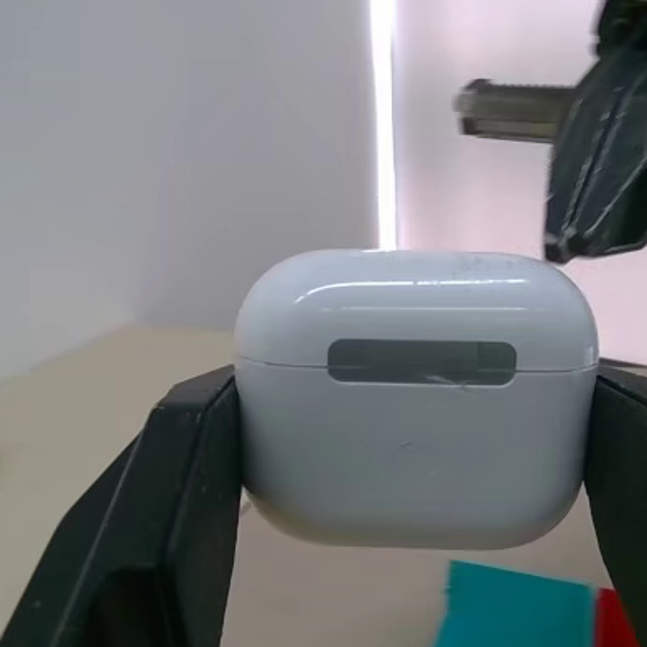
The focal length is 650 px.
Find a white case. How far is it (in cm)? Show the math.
Pixel: (417, 386)
Edges: (239, 394), (589, 403)
Size in the image = sqrt((589 - 239)^2 + (403 - 394)^2) = 350 px
Actual size: about 4.8 cm
Depth = focal length * actual size / size in the image = 650 * 4.8 / 350 = 8.9 cm
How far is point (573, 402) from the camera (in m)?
0.086
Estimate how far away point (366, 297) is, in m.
0.085
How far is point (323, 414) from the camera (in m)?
0.087
